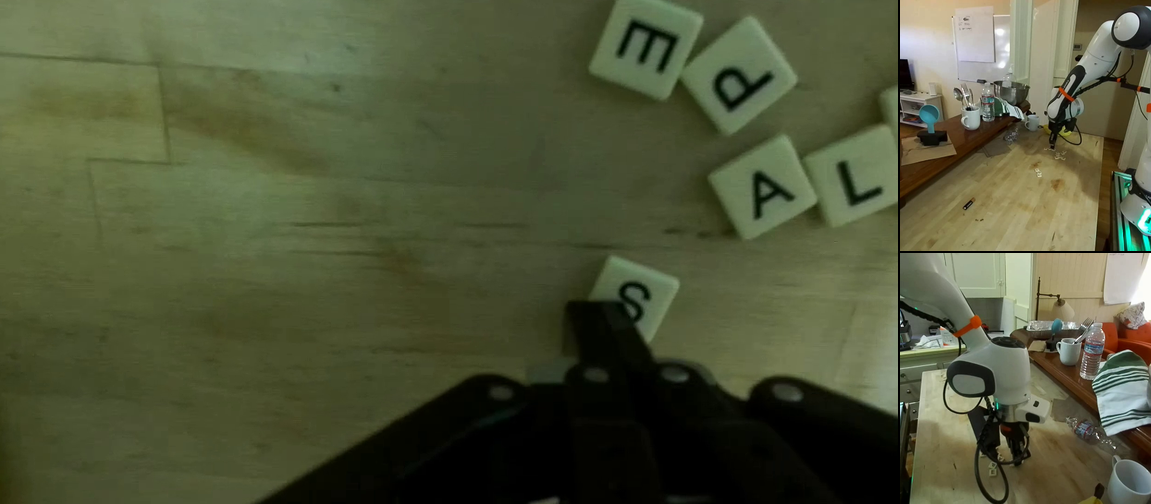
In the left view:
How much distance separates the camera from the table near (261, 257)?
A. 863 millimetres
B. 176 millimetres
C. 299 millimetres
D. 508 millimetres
B
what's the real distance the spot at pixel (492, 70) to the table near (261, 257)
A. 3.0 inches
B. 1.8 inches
A
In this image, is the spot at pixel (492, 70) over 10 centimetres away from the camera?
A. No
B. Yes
B
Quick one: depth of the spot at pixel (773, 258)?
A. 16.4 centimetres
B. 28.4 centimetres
A
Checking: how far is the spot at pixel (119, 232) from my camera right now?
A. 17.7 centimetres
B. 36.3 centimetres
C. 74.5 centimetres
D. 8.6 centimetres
A
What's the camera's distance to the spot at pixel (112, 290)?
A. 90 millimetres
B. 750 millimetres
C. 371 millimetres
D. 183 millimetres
D
